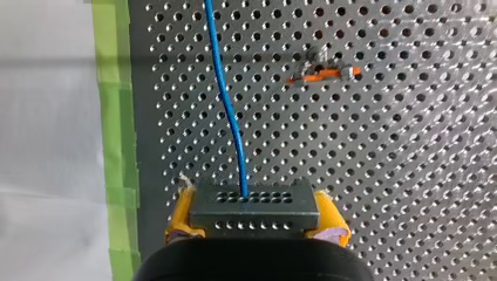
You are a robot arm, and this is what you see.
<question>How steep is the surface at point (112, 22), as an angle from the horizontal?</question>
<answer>about 1°</answer>
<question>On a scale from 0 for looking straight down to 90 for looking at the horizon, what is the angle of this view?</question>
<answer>about 20°</answer>
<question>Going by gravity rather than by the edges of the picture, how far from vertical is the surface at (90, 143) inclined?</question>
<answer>about 90°</answer>
